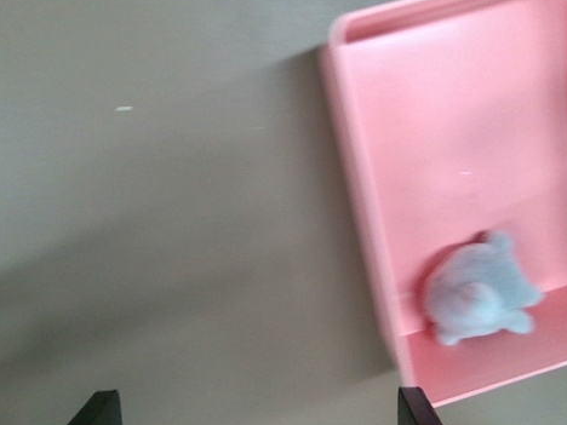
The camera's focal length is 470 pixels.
**Should the gripper move down or up in the image to stay away from the pink bin located at (502,102)?**
down

**In terms of horizontal position, is the gripper to the right of the plush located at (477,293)?**
no

**Relative to the photo, should the pink bin located at (502,102) be pushed down or up so it arrives at the plush?**
down

**Right or left — which way should the gripper go to line up with the pink bin located at (502,102)?**
right

